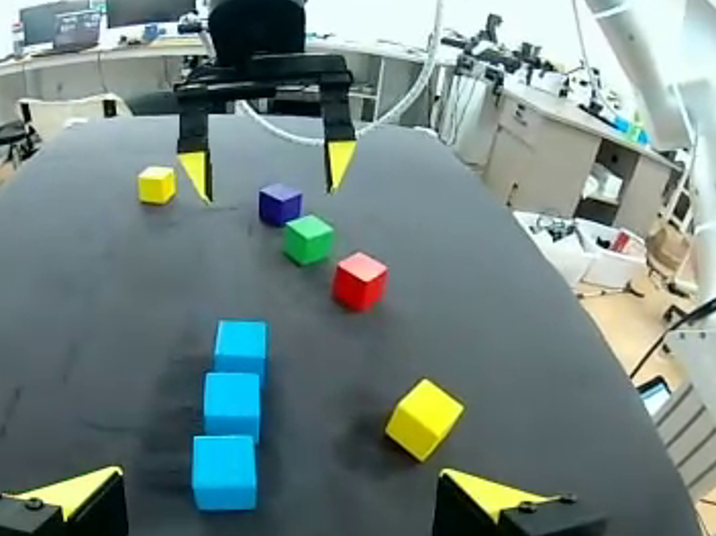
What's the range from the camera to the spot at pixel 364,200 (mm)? About 505 millimeters.
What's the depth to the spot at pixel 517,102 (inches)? About 76.6 inches.
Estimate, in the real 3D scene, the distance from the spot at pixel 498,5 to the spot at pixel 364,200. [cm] About 294.8 centimeters.
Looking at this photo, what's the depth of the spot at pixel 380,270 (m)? About 0.337 meters.
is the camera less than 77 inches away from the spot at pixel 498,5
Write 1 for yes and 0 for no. 0
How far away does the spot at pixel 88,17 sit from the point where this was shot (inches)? About 78.2 inches.
